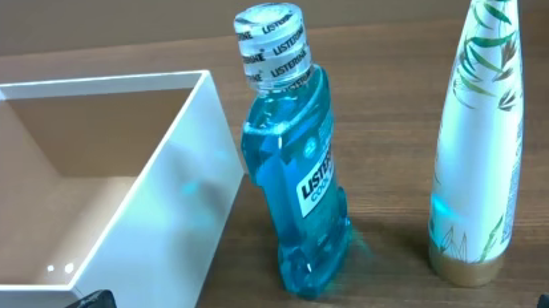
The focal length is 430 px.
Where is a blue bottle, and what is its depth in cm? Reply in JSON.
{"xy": [286, 136], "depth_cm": 20.6}
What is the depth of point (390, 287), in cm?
27.7
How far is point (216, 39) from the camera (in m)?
0.620
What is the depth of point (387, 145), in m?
0.388
